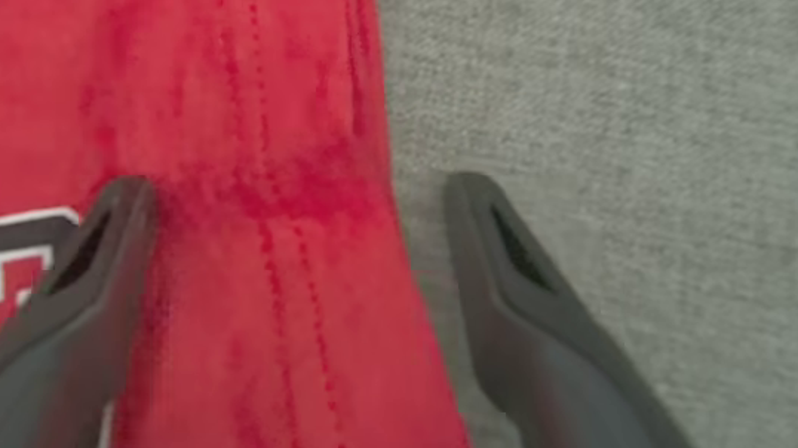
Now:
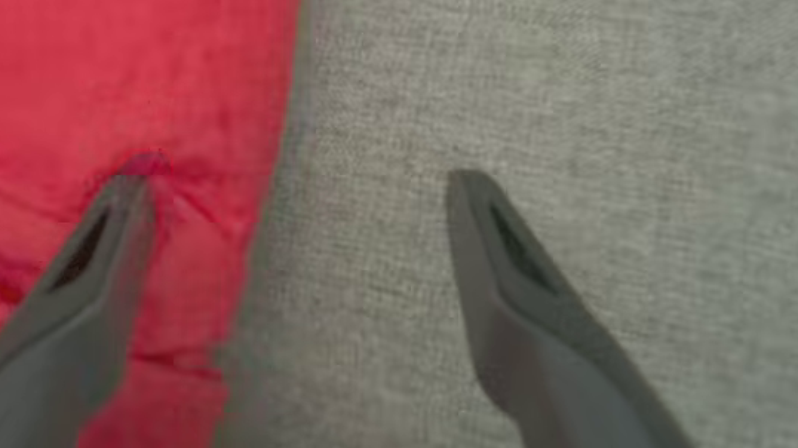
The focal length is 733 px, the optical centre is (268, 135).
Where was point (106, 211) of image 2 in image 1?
on the gripper
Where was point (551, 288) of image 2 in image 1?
on the gripper
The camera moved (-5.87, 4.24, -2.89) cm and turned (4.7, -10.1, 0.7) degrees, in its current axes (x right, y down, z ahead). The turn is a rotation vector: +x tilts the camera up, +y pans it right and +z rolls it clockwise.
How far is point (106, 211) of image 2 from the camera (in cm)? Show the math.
In image 1: it moves with the camera, so can't triangulate
Depth ≈ 9.6 cm
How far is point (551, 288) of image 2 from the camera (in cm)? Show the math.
In image 1: it moves with the camera, so can't triangulate
Depth ≈ 8.5 cm
